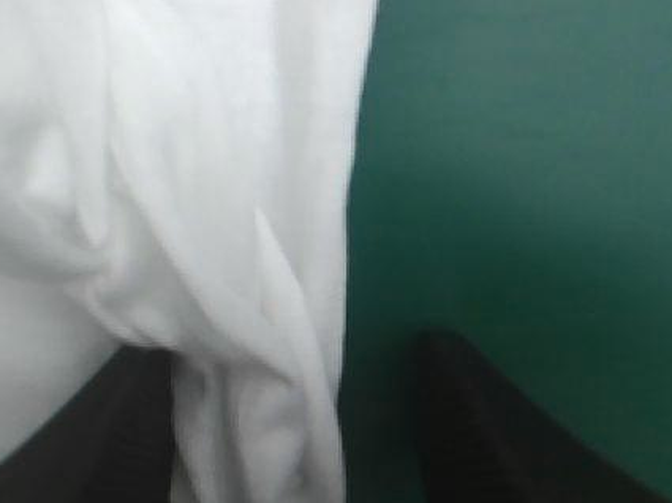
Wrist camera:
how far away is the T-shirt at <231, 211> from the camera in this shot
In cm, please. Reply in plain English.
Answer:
Looking through the camera, the T-shirt at <231, 211> is about 10.8 centimeters away.
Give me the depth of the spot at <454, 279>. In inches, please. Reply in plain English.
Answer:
In this image, the depth of the spot at <454, 279> is roughly 4.7 inches.
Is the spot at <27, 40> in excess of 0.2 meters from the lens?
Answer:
No.
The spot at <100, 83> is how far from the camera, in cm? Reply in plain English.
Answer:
In camera coordinates, the spot at <100, 83> has a depth of 10.2 centimeters.
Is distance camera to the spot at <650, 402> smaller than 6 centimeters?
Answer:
No.
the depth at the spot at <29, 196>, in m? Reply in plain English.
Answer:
From where the picture was taken, the spot at <29, 196> is about 0.103 meters away.
